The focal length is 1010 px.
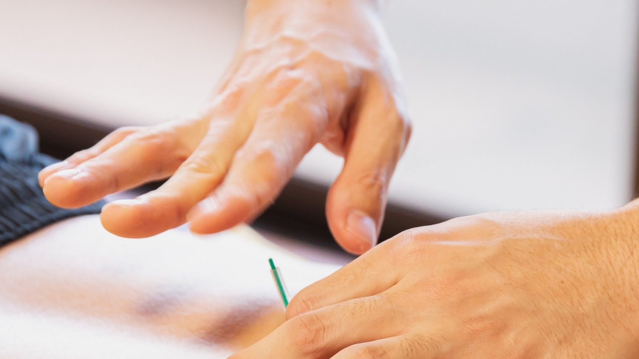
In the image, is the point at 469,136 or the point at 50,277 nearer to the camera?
the point at 50,277

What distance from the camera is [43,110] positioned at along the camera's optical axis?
336cm

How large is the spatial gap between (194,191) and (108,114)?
2.36 meters

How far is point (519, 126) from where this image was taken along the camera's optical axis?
8.52 feet

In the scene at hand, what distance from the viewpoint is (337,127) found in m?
1.15

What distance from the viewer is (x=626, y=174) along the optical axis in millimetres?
2336

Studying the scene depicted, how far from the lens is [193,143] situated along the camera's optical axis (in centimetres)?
109

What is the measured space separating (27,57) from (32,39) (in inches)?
2.7

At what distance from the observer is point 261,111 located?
1.09 meters

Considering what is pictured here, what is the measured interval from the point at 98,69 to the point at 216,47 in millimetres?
506

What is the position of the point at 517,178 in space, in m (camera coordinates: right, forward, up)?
(0.52, 2.63, 0.00)

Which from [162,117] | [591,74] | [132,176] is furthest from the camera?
[162,117]

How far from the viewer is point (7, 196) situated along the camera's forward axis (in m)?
1.16

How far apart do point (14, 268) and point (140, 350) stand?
0.69 ft

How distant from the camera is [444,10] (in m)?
2.63

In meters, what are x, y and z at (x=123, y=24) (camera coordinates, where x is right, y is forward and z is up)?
(-0.61, 3.21, 0.48)

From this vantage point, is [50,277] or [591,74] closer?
[50,277]

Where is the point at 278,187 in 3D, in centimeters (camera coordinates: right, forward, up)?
(-4, 103, -1)

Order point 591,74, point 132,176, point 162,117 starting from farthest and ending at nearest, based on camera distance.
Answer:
1. point 162,117
2. point 591,74
3. point 132,176

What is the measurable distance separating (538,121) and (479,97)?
18 centimetres

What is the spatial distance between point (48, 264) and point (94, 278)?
0.06m

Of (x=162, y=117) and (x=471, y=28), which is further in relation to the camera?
(x=162, y=117)

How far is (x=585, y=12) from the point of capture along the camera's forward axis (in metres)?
2.38
